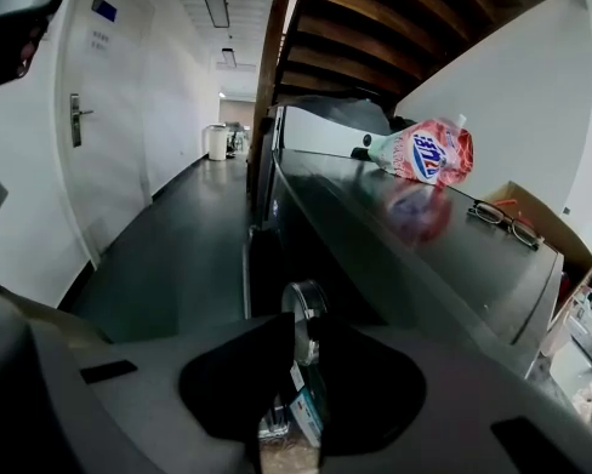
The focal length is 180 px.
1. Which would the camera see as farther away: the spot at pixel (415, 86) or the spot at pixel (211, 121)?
The spot at pixel (211, 121)
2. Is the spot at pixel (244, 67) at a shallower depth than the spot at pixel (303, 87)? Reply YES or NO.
NO
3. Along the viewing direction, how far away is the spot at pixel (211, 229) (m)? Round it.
About 1.6 m
